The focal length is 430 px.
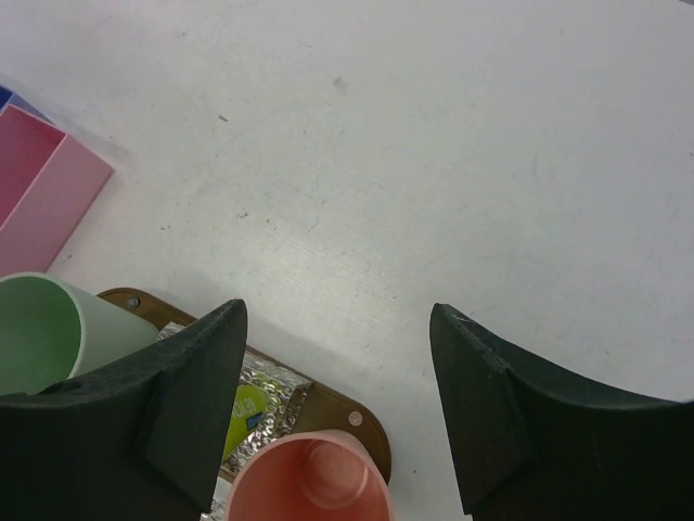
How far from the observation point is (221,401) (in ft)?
0.40

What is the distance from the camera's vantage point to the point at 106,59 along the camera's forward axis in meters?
0.48

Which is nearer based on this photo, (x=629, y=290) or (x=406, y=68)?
(x=629, y=290)

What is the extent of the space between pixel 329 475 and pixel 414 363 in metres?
0.12

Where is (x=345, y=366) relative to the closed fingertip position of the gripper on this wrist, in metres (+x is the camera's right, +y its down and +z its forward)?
(0.004, 0.077, 0.232)

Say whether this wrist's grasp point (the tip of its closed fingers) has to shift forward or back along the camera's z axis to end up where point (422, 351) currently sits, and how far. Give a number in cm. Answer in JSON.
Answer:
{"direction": "forward", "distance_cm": 23.0}

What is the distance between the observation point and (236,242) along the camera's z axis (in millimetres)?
417

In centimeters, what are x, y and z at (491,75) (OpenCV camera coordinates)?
(15.4, -19.2, 44.4)

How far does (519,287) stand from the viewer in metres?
0.39

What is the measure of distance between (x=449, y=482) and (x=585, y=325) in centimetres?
18.0

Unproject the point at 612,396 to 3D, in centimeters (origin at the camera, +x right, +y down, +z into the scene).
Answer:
(4.3, 2.2, 6.9)

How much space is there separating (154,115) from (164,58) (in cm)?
7.3

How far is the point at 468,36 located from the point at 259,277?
1.114ft

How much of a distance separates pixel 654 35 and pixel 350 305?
42.5cm

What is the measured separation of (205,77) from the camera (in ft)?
1.53

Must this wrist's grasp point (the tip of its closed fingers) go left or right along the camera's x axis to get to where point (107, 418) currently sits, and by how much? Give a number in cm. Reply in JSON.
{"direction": "left", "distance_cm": 3.2}

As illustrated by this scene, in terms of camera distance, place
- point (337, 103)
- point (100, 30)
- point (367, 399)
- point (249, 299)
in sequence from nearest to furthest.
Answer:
1. point (367, 399)
2. point (249, 299)
3. point (337, 103)
4. point (100, 30)

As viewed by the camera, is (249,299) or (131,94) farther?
(131,94)

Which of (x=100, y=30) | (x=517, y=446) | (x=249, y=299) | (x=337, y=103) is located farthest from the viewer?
(x=100, y=30)

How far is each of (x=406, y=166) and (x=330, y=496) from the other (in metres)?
0.30

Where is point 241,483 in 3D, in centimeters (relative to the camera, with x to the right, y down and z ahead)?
(-5.4, 11.7, 22.1)

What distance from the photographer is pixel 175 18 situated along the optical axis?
1.607 feet

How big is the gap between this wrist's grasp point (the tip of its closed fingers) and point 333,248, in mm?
261

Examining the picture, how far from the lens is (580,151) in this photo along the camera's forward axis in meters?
0.42

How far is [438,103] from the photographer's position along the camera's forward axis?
43.9 cm

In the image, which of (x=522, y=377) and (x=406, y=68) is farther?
(x=406, y=68)

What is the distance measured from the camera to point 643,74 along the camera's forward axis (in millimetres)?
432
